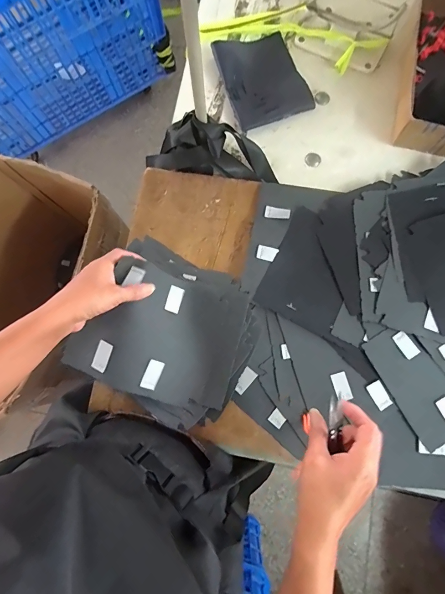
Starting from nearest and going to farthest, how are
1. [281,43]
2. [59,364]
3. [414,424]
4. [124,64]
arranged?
[414,424]
[281,43]
[59,364]
[124,64]

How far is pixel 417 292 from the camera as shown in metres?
0.465

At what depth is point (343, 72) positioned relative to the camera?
57.4 cm

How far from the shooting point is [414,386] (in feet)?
1.498

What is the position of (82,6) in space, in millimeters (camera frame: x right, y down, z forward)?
(-427, -887, 1012)

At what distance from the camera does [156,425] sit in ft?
1.408

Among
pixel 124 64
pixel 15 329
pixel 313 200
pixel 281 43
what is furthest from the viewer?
pixel 124 64

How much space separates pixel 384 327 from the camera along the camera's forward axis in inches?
18.13

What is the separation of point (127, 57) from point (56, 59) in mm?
259

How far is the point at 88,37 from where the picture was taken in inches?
43.61

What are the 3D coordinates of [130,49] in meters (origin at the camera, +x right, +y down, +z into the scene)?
(-0.342, -0.923, 1.234)

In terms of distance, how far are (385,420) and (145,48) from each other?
1472 mm

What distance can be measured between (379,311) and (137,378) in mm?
341

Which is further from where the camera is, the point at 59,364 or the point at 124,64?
the point at 124,64

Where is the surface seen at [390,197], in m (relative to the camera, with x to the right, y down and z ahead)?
(0.252, -0.148, 0.496)

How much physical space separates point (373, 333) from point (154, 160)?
1.463ft

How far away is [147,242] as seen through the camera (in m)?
0.520

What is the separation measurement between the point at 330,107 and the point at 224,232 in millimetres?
290

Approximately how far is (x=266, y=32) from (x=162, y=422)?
26.57 inches

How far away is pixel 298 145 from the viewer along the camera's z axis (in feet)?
1.806

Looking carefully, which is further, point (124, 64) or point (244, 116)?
point (124, 64)

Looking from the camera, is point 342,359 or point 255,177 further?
point 255,177

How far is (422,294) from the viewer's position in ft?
1.520
